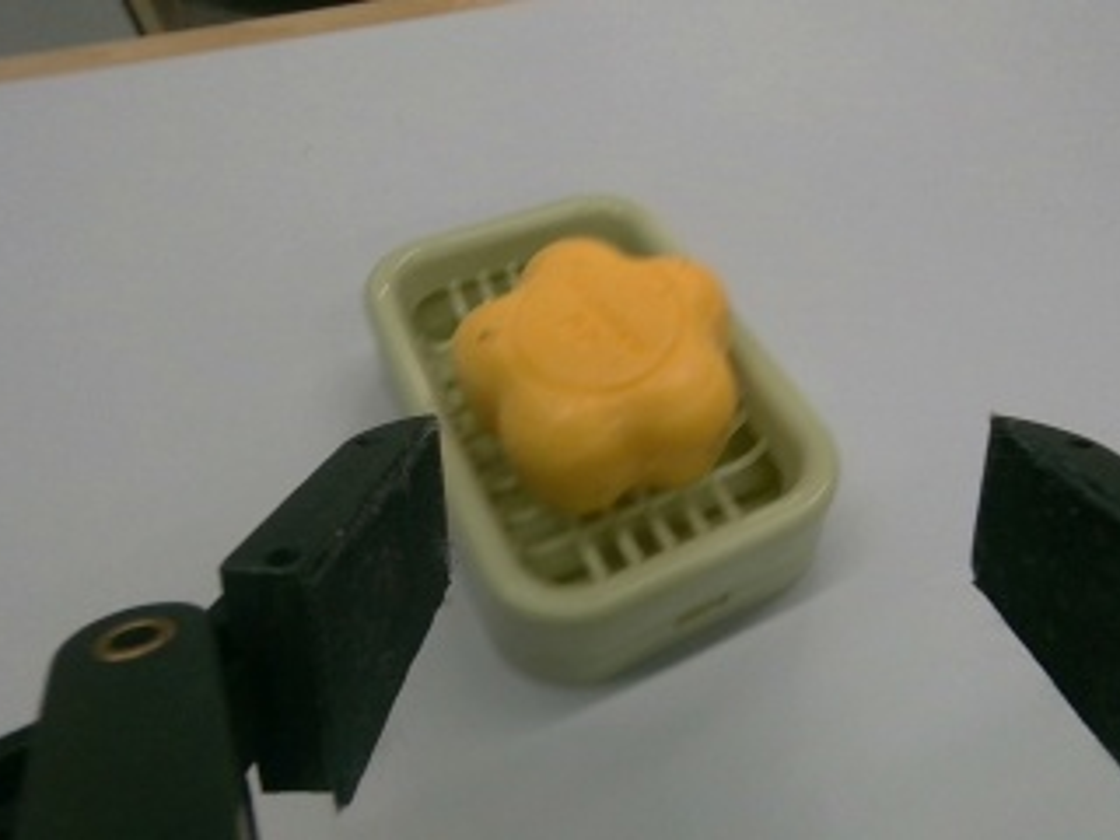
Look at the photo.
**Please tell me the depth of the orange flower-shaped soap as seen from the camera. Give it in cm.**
16.2

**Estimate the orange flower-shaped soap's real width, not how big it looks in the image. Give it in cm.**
6.0

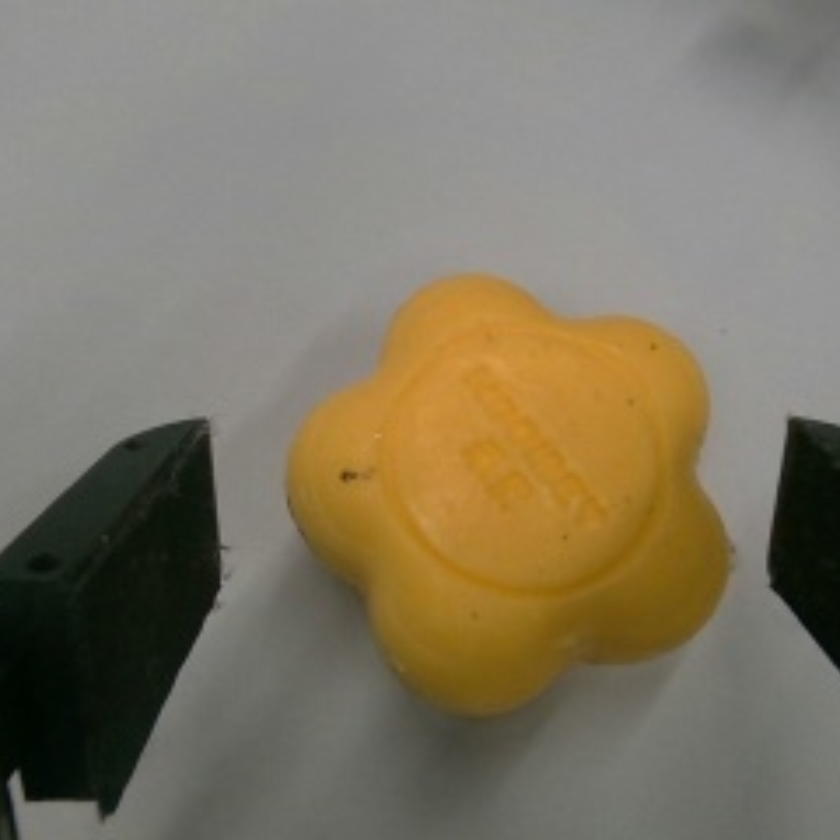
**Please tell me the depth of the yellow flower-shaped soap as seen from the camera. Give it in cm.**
10.0

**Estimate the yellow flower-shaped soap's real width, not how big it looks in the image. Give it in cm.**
5.9

